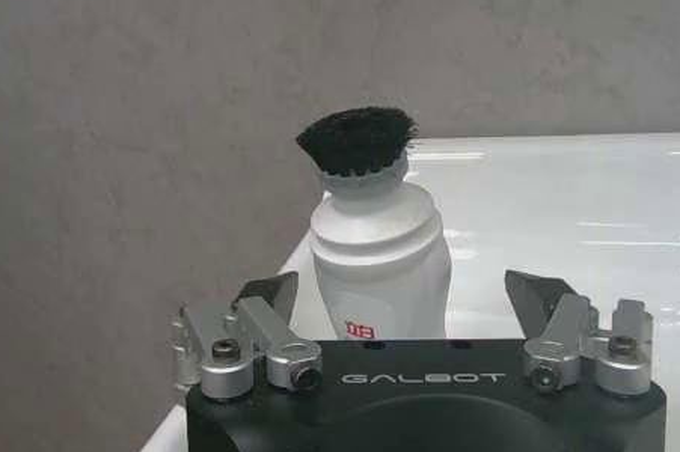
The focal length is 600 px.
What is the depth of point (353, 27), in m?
0.353
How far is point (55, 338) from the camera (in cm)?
54.8
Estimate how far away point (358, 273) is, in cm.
15.9
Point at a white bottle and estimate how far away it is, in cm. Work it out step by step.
Pixel: (382, 261)
Opposite edges: (316, 268), (444, 242)
Span in pixels = √((444 − 316)² + (268 − 242)²) = 131 px
True span ≈ 3.7 cm
Depth = focal length × true span / span in pixels = 600 × 3.7 / 131 = 16.9 cm
